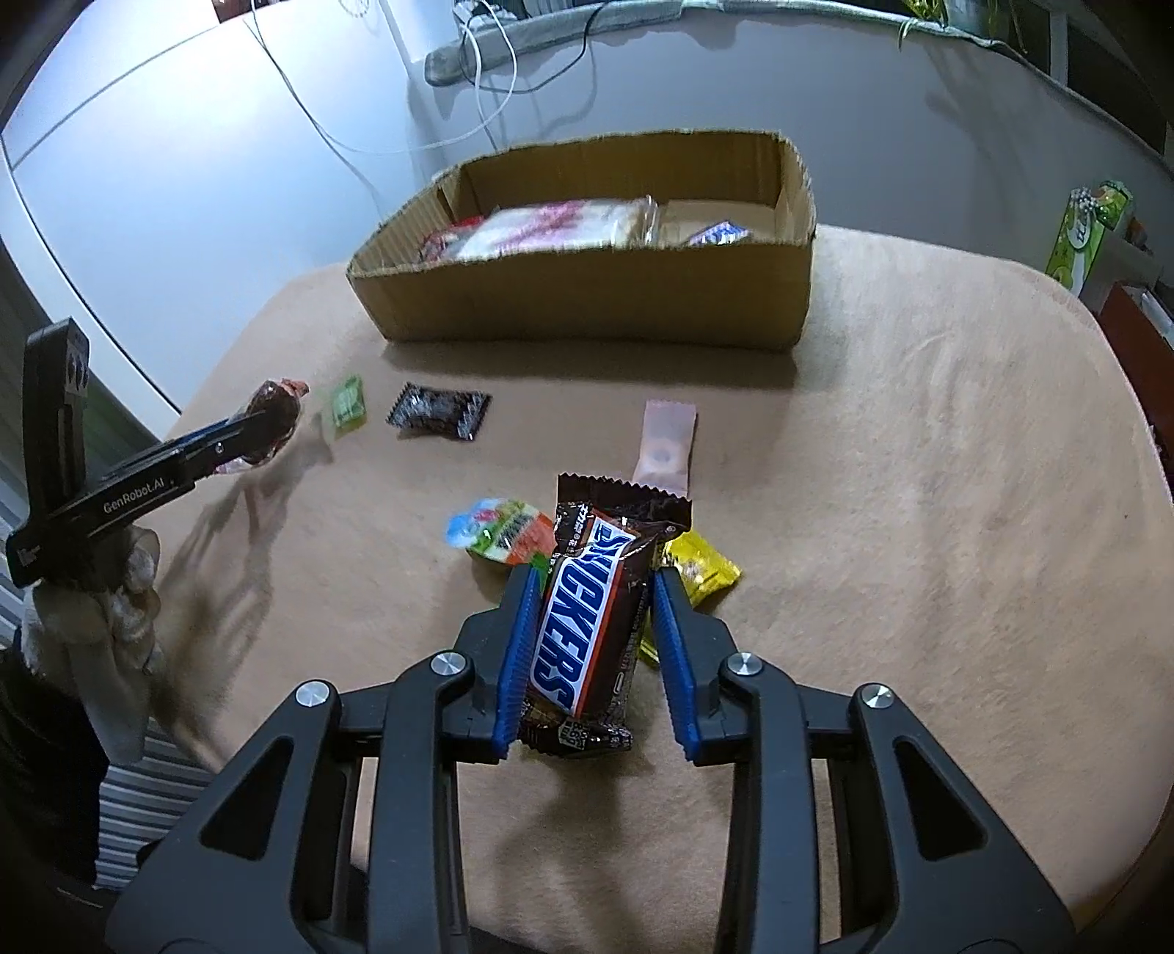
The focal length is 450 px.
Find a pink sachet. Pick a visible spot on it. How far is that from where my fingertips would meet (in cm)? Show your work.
Where the fingertips would meet: pixel (594, 588), depth ≈ 12.9 cm
Pink sachet: pixel (666, 445), depth ≈ 18.2 cm
Ahead = object depth - fingertip depth = 18.2 - 12.9 = 5.3 cm
Right of the fingertips ≈ 3.0 cm
Down from the fingertips ≈ -4.4 cm
Straight-line distance = sqrt(ahead^2 + right^2 + down^2) = sqrt(5.3^2 + 3.0^2 + (-4.4)^2) = 7.5 cm
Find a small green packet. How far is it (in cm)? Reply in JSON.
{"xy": [347, 401], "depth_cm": 24.9}
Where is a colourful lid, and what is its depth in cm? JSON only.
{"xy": [500, 533], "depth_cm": 15.2}
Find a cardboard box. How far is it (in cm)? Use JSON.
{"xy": [588, 294], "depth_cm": 19.7}
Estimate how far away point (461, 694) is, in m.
0.072
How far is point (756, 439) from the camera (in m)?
0.179
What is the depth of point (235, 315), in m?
0.386
